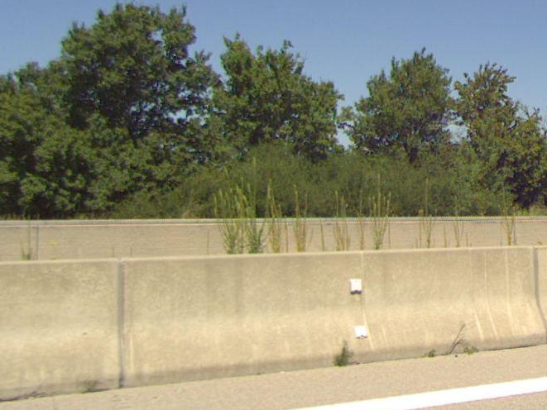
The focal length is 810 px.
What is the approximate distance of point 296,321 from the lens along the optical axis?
6469mm

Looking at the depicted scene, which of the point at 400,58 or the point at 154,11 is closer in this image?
the point at 154,11

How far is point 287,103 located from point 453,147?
8.12 meters

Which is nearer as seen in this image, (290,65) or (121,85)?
(121,85)

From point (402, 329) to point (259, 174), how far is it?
2381cm

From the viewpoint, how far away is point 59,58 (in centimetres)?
3324

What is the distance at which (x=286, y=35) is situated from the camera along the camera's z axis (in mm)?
38704

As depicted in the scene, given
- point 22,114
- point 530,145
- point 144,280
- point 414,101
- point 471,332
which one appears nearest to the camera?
point 144,280

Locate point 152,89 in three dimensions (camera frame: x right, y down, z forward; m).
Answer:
(-4.48, -4.30, 33.45)

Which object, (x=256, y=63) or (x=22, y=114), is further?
(x=256, y=63)

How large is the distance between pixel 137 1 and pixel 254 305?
2863 cm

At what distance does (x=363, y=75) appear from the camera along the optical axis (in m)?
42.0

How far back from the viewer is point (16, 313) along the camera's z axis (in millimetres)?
5983

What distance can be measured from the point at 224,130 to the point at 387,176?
7.43 m

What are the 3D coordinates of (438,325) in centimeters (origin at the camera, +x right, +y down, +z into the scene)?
(136, 97, 677)

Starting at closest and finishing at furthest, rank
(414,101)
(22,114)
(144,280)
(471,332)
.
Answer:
(144,280) < (471,332) < (22,114) < (414,101)

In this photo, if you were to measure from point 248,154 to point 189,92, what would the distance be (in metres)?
5.20

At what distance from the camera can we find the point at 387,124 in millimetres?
40824

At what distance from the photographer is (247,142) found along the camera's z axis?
36.3 m

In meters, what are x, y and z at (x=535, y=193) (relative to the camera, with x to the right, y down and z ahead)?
(12.34, -0.47, 37.37)

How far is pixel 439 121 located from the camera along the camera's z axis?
40.4 meters

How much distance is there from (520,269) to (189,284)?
2.86 metres

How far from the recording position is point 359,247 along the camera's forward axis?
26.3 feet
